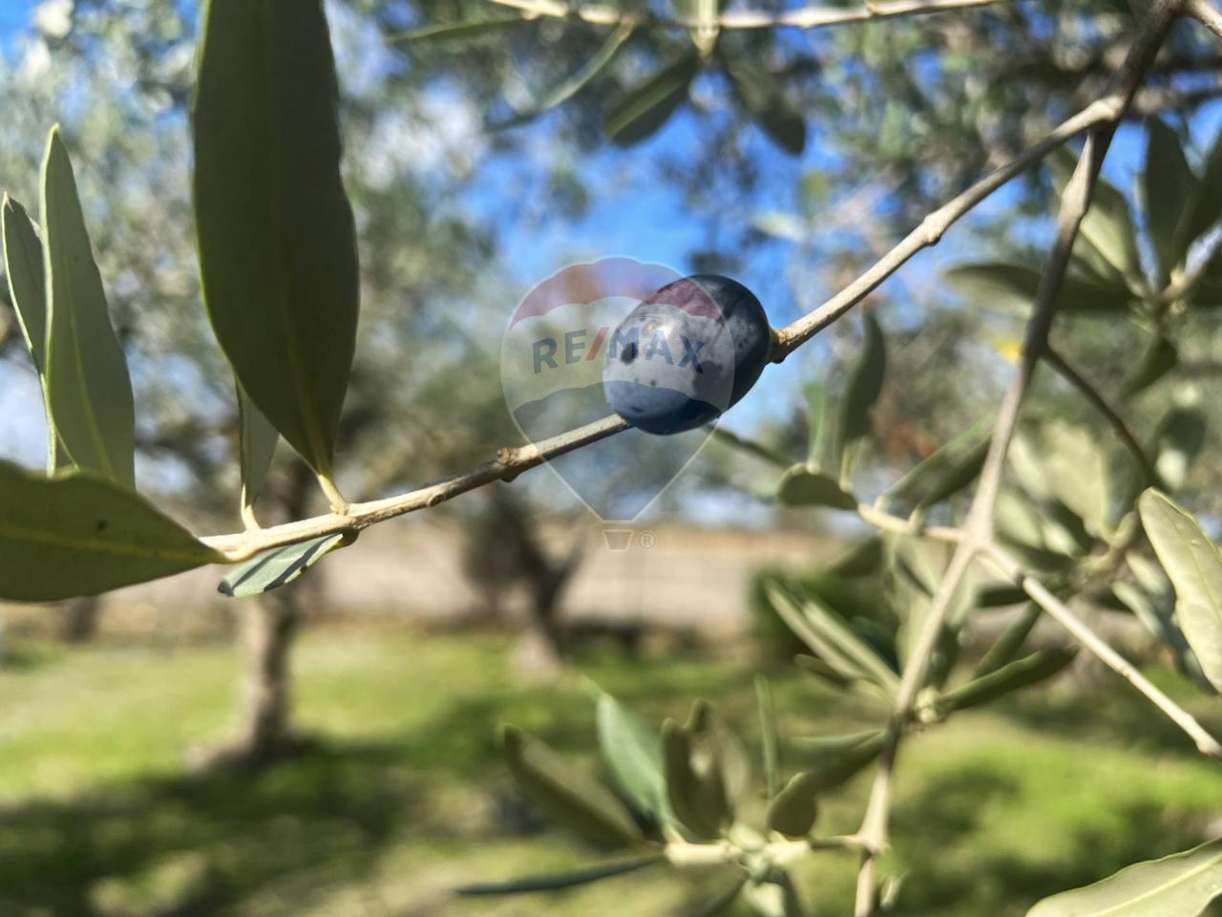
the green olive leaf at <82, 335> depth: 16 centimetres
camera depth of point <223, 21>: 13 centimetres
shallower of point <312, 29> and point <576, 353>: point <312, 29>
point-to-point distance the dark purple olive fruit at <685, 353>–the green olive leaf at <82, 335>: 6 centimetres
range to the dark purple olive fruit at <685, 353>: 15 centimetres
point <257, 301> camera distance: 15 centimetres
